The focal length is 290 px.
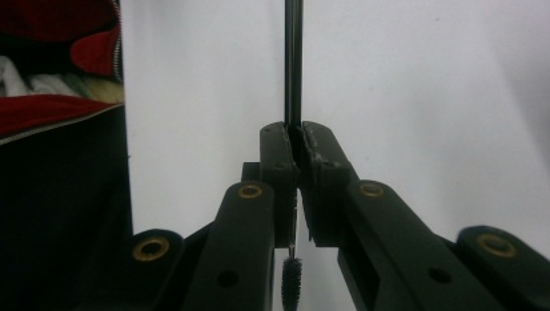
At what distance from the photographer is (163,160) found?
0.237 m

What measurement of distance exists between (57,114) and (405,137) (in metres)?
0.277

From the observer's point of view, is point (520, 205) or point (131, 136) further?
point (131, 136)

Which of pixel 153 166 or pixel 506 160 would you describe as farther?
pixel 153 166

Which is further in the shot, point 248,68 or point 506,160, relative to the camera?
point 248,68

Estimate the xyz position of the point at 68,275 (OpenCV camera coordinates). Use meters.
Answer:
(-0.168, 0.098, 0.231)

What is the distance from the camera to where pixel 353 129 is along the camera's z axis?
0.636 feet

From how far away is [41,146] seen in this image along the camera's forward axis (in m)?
0.237

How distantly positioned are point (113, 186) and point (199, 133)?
0.097 m

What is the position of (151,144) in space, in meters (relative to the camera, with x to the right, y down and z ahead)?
(-0.106, -0.010, 0.244)

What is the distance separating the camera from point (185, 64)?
253 millimetres

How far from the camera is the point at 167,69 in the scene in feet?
0.849

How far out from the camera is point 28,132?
0.225m

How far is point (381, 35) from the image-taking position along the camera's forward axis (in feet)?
0.667

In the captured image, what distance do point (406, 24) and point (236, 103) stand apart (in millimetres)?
134

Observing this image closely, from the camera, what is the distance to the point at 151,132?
0.248 meters

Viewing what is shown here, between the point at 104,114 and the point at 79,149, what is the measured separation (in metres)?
0.040
